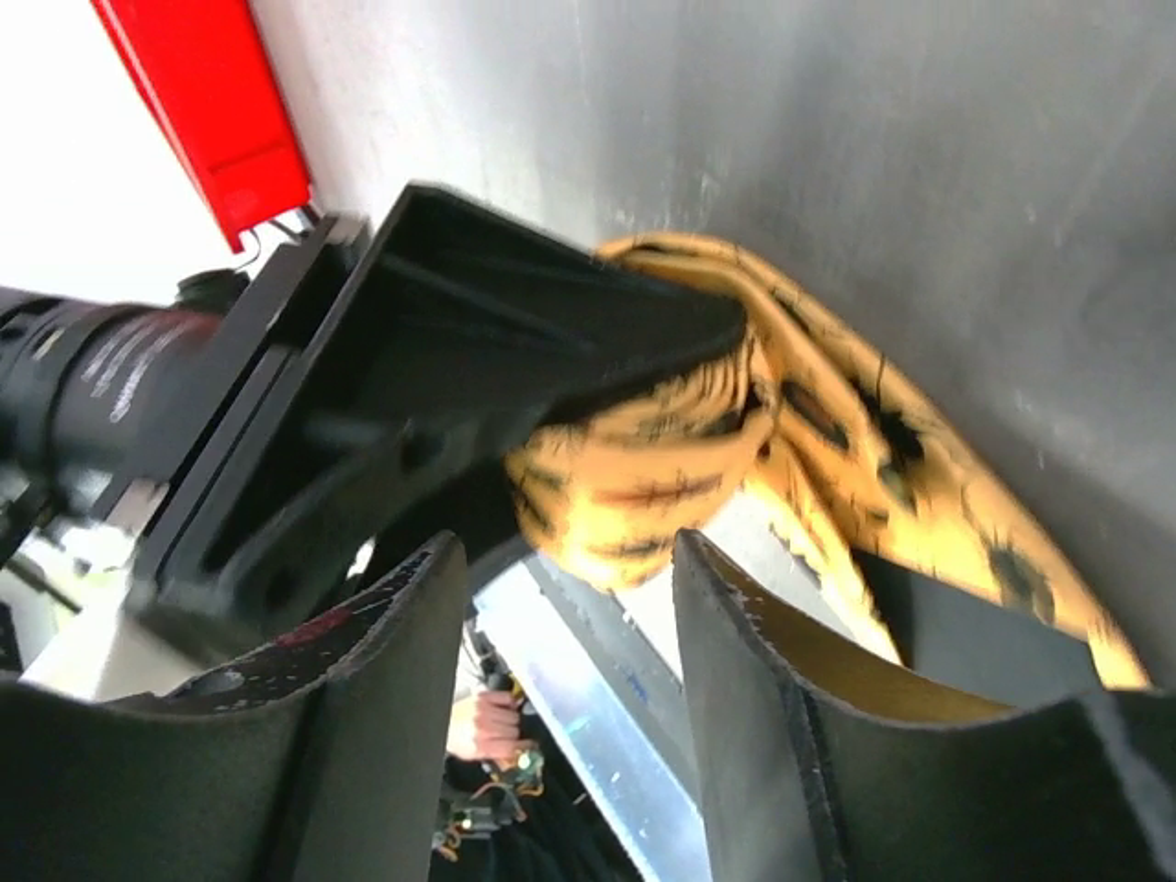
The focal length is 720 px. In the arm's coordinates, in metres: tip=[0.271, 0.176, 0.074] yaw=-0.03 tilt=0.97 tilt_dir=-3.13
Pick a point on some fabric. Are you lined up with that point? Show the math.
Fabric: pixel (805, 421)
Going straight down, the gripper lands at: (698, 469)
Gap right in the picture ≈ 0.009 m
Gap up in the picture ≈ 0.011 m
Picture right, in the arm's axes = (cos(yaw), sin(yaw)) = (cos(-0.03), sin(-0.03)) = (1.000, -0.030)
Picture up, in the arm's axes = (-sin(yaw), cos(yaw)) = (0.030, 1.000)
Move = gap right × picture right + gap up × picture up = 0.009 × (1.000, -0.030) + 0.011 × (0.030, 1.000) = (0.009, 0.011) m
Target = tip + move = (0.271, 0.176) + (0.009, 0.011) = (0.280, 0.187) m
Length of the move = √(0.009² + 0.011²) = 0.014 m
Lined up (within 0.02 m)? 0.014 < 0.02, so yes
